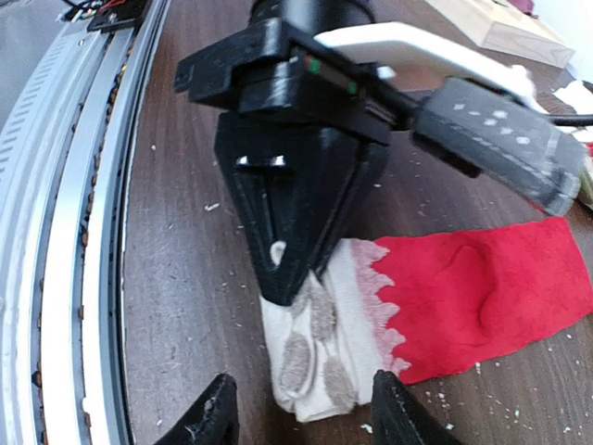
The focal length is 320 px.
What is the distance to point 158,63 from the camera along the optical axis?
0.781ft

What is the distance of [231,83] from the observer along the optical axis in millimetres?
92

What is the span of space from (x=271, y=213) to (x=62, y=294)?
125 mm

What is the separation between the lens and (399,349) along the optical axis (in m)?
0.137

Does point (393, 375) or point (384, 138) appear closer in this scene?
point (393, 375)

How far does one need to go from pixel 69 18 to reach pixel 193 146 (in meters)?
0.342

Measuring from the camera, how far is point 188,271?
153mm

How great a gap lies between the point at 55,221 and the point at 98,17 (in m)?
0.279

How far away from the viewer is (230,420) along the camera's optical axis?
0.274 feet

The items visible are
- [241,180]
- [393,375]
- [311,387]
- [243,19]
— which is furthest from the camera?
[243,19]

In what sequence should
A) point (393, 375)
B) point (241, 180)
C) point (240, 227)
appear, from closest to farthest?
point (393, 375) → point (241, 180) → point (240, 227)

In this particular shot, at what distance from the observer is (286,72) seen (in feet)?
0.277

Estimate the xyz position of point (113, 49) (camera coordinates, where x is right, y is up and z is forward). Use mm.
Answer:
(-188, 172, 246)

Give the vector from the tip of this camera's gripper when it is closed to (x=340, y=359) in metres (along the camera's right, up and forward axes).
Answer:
(0.016, -0.005, 0.033)

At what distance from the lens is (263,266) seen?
13.5 cm

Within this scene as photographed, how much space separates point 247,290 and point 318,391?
0.061 meters

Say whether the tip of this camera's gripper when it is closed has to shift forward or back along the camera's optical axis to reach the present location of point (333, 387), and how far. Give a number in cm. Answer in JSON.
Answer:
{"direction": "forward", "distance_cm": 2.4}

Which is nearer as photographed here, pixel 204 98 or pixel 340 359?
pixel 204 98

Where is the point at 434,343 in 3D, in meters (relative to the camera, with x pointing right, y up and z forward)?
(0.068, -0.062, 0.142)

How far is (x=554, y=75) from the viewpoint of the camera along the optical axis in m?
0.375

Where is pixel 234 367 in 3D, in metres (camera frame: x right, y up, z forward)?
(-0.030, -0.068, 0.133)

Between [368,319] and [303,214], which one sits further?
[368,319]

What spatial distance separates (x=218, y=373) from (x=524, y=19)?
2.095ft

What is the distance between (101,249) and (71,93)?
0.540ft

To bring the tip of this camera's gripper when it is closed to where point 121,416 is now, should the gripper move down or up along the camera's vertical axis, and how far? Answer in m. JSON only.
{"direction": "down", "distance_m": 0.039}

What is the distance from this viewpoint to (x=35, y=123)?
0.188 meters

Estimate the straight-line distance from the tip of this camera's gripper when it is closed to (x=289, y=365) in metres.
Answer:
0.030
